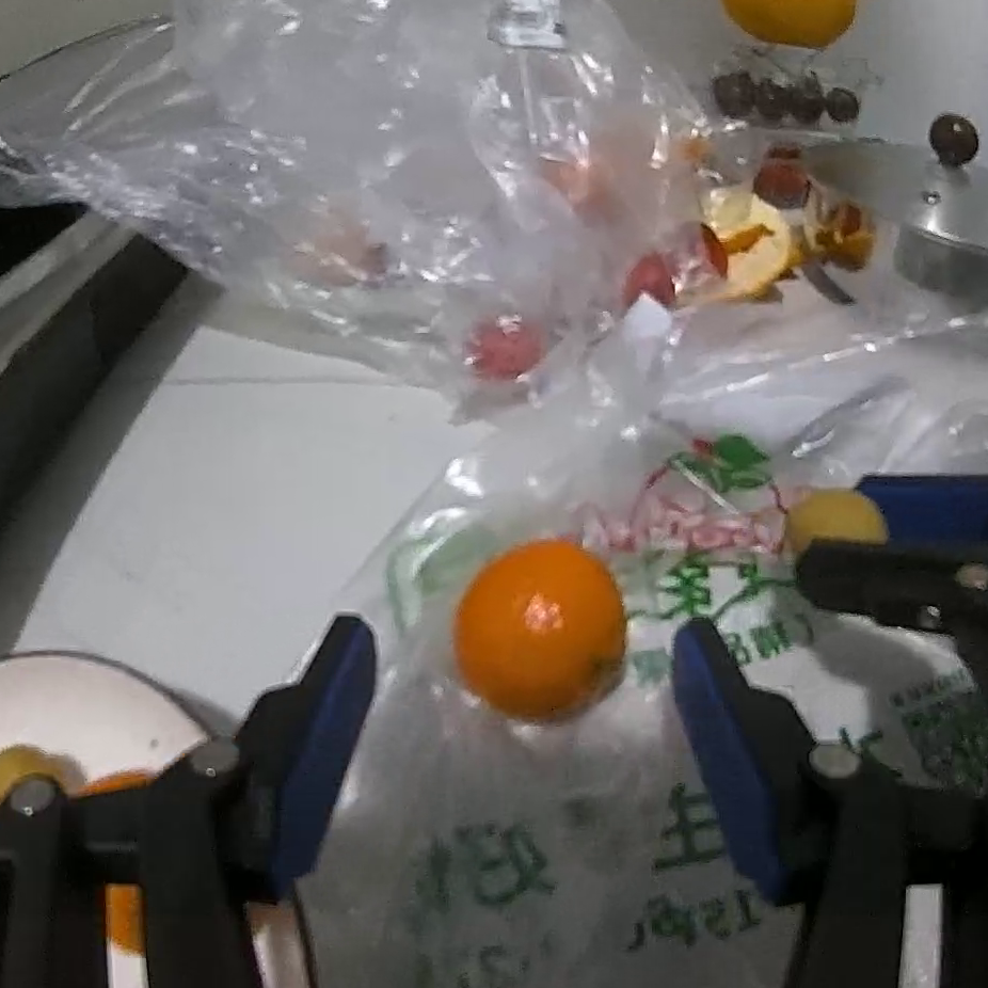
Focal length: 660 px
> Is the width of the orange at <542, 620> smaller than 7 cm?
yep
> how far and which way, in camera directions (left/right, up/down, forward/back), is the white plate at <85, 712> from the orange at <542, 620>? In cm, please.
left: 12.5, down: 3.4 and forward: 0.1
